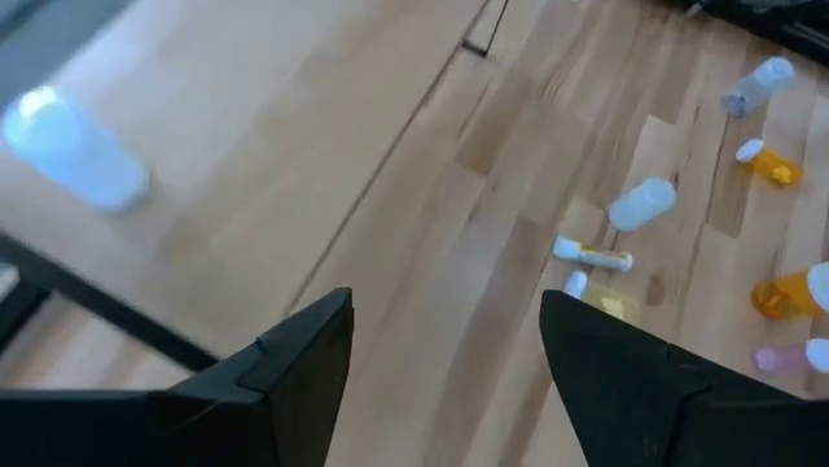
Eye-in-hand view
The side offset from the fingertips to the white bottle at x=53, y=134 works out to 0.162 meters left.
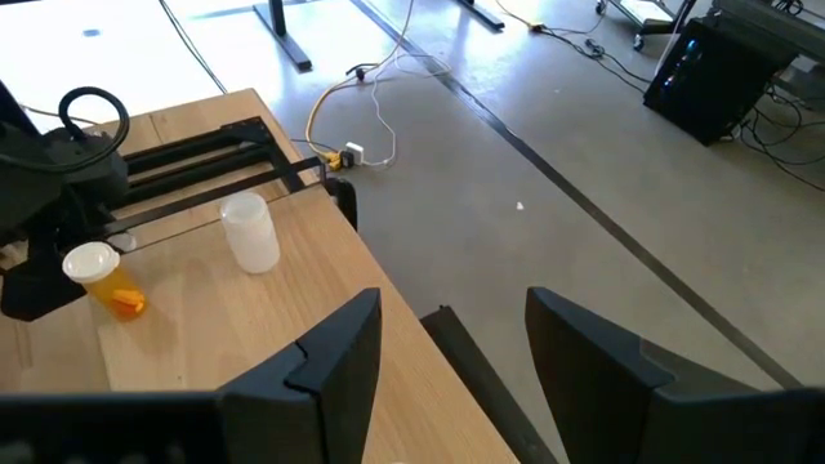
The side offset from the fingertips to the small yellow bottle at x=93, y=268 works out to 0.211 meters left.
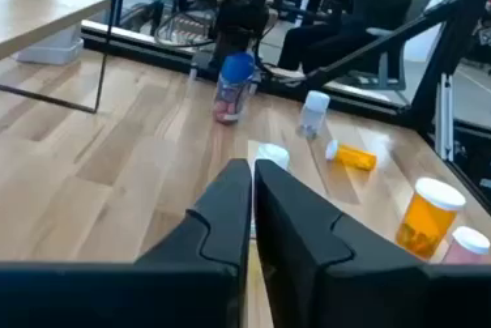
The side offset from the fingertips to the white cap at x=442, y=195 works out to 0.202 meters right.
